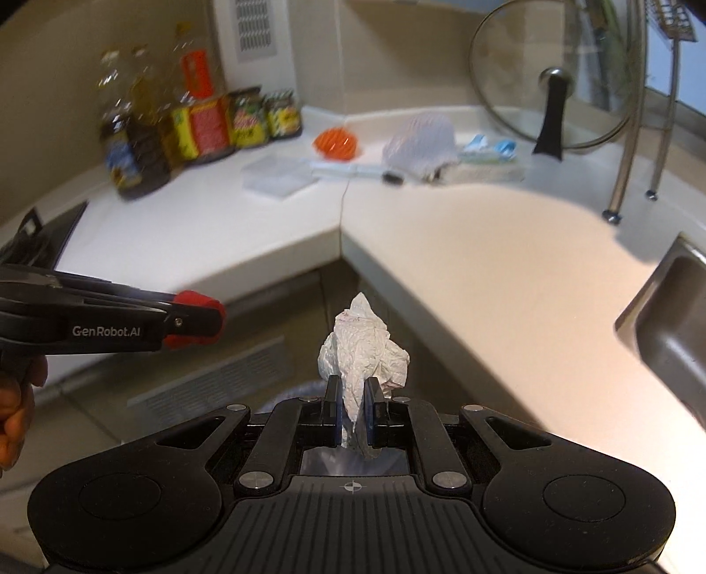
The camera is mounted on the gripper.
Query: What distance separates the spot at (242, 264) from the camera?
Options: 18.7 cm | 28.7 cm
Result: 28.7 cm
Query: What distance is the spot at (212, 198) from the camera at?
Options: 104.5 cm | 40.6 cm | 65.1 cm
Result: 40.6 cm
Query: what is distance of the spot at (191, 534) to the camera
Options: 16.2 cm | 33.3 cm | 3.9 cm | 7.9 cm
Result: 3.9 cm
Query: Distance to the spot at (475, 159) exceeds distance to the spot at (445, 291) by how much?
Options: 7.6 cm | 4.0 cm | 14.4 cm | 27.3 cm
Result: 14.4 cm
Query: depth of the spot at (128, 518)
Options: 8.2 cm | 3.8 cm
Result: 3.8 cm
